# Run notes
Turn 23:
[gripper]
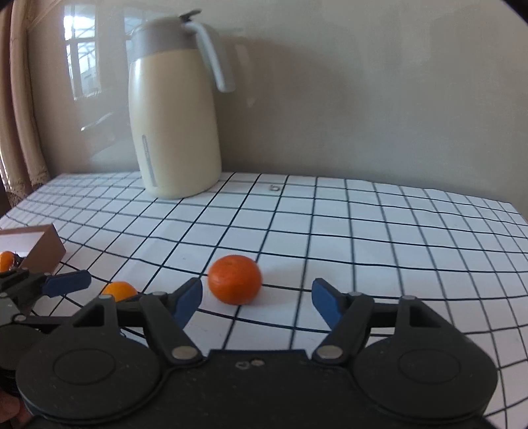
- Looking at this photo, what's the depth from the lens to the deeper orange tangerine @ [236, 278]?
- 18 cm
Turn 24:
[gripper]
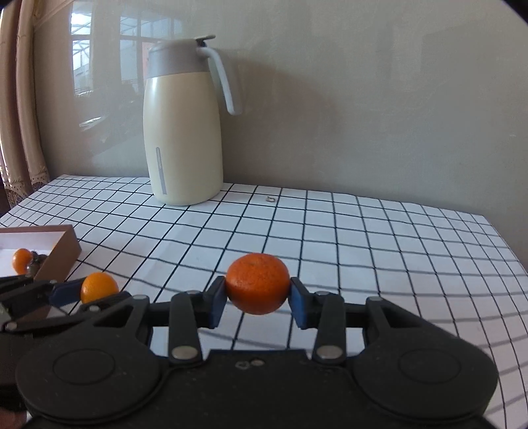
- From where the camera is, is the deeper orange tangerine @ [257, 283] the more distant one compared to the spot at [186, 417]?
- Yes
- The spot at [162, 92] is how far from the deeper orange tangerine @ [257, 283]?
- 32 cm
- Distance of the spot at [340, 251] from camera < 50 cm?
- Yes
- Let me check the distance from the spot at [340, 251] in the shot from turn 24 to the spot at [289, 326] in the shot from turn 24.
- 14 cm
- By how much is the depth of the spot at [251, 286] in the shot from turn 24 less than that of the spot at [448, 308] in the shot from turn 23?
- 4 cm
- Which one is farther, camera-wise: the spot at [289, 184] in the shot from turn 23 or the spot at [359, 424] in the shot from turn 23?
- The spot at [289, 184] in the shot from turn 23
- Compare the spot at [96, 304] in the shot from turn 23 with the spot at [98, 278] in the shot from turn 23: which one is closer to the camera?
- The spot at [96, 304] in the shot from turn 23
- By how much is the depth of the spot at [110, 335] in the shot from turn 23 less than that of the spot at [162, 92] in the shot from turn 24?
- 25 cm
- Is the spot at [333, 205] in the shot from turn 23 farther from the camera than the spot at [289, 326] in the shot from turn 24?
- Yes
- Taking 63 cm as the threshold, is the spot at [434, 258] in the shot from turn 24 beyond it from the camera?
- No
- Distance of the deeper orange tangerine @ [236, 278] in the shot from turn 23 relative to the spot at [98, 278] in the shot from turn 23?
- 17 cm
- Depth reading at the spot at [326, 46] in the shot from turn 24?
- 33 cm
